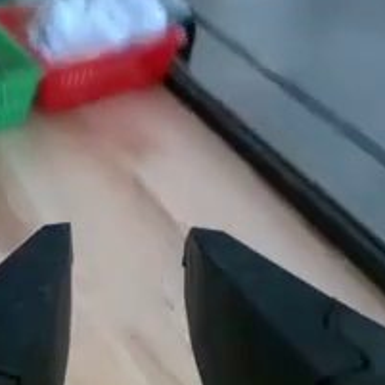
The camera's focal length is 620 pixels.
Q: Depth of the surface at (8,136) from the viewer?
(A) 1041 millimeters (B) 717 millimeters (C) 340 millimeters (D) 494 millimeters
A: (D) 494 millimeters
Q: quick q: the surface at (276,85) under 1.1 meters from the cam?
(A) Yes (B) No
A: (B) No
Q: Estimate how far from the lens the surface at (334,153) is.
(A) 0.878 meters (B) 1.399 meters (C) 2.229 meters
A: (C) 2.229 meters
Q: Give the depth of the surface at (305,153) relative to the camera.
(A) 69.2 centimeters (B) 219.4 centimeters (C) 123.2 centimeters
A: (B) 219.4 centimeters
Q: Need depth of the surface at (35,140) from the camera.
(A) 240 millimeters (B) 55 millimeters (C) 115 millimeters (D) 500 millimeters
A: (D) 500 millimeters
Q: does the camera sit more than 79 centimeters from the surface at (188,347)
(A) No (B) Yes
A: (A) No
